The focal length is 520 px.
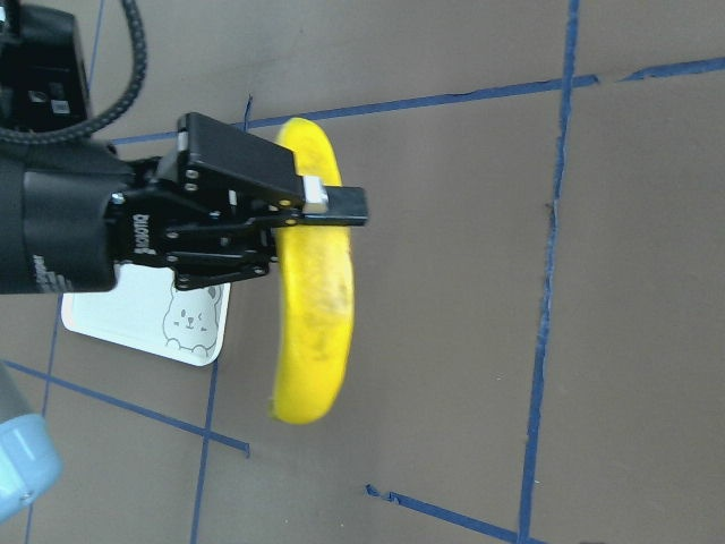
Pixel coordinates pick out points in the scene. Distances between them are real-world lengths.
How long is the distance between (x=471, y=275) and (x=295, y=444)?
0.277 m

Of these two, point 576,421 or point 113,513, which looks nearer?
point 576,421

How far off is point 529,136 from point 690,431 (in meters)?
0.272

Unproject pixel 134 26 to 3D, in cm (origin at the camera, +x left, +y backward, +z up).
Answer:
(11.5, -26.2, 12.2)

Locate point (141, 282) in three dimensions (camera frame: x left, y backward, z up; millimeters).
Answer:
(327, -769, -18)

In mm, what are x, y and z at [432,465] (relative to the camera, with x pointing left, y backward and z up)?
(-64, -495, -184)

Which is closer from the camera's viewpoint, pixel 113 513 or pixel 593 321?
pixel 593 321

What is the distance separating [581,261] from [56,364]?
0.836 m

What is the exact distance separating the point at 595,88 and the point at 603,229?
123 mm

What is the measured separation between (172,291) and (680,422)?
609mm

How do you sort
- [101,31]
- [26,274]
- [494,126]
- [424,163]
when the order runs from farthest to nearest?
[101,31], [424,163], [494,126], [26,274]

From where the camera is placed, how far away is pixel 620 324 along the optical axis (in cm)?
42.0

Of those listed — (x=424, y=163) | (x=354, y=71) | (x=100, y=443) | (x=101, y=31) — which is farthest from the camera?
(x=101, y=31)

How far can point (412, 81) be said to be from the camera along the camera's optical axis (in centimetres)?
55.0

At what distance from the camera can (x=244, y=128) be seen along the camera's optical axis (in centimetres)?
68.3

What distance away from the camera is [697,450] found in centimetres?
38.3

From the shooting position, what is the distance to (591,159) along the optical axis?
1.458 feet

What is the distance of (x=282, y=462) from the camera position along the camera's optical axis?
59.3 cm

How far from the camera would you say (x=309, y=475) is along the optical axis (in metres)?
0.571

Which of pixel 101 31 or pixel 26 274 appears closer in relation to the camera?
pixel 26 274

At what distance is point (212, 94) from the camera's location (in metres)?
0.727

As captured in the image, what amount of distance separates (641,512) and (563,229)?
0.755ft

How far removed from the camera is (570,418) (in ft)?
1.421
